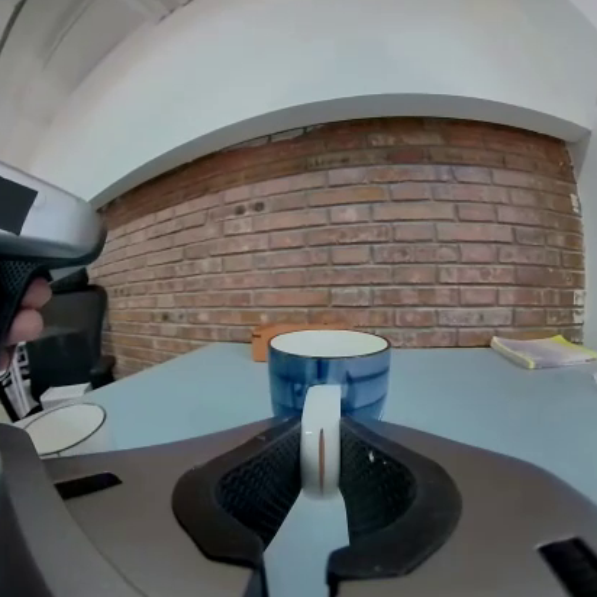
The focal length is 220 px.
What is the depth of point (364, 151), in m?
0.55
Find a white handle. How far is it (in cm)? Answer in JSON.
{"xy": [319, 451], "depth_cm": 9.2}
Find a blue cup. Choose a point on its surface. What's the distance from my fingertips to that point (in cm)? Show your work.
Where the fingertips would meet: pixel (306, 413), depth ≈ 10.7 cm
Blue cup: pixel (303, 358), depth ≈ 11.2 cm
Ahead = object depth − fingertip depth = 11.2 − 10.7 = 0.5 cm
Right of the fingertips ≈ -0.1 cm
Down from the fingertips ≈ -2.8 cm
Straight-line distance = √(ahead² + right² + down²) = √(0.5² + (-0.1)² + (-2.8)²) = 2.8 cm
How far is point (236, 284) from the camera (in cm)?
68.4
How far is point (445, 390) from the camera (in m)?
0.33
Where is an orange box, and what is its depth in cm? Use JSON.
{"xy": [261, 335], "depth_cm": 50.5}
